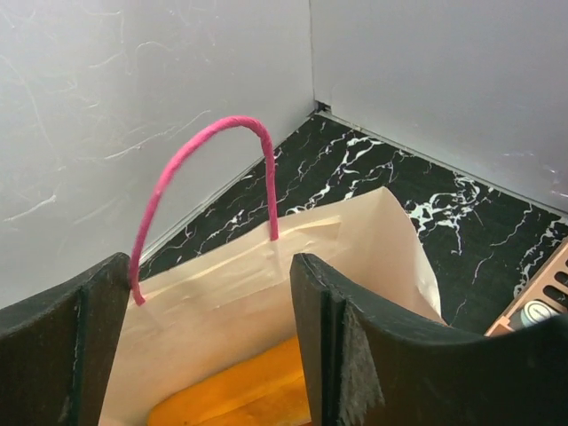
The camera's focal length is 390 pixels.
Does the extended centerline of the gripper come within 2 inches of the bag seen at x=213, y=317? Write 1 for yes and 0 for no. 0
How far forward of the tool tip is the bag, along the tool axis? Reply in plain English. Approx. 0.9 inches.
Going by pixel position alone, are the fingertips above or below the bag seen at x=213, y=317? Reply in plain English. The fingertips appear above the bag seen at x=213, y=317 in the image.
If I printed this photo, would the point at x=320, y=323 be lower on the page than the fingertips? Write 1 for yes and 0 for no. 1.
